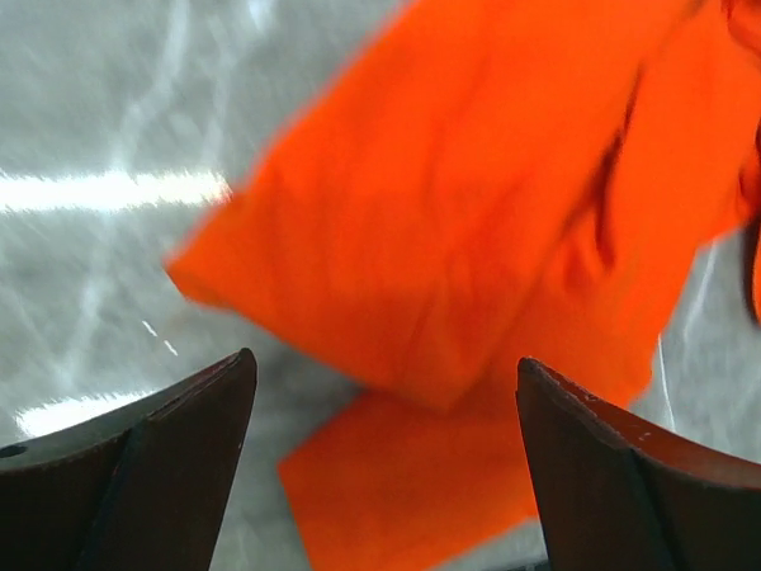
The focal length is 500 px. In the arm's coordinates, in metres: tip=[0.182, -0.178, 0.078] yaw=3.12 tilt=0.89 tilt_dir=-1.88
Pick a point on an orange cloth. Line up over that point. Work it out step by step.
Orange cloth: at (502, 190)
Where the gripper would land: (351, 348)
Error right in the image ~ 0.061 m
Error up in the image ~ 0.063 m
Image right, in the arm's axes = (cos(yaw), sin(yaw)) = (cos(3.12), sin(3.12)) = (-1.000, 0.022)
Image up, in the arm's axes = (-sin(yaw), cos(yaw)) = (-0.022, -1.000)
Move = error right * image right + error up * image up = 0.061 * (-1.000, 0.022) + 0.063 * (-0.022, -1.000) = (-0.062, -0.062) m
Goal = tip + move = (0.182, -0.178) + (-0.062, -0.062) = (0.120, -0.240) m
Length of the move = sqrt((-0.062)**2 + (-0.062)**2) = 0.088 m
Already lined up (within 0.02 m)? 0.088 >= 0.02, so no
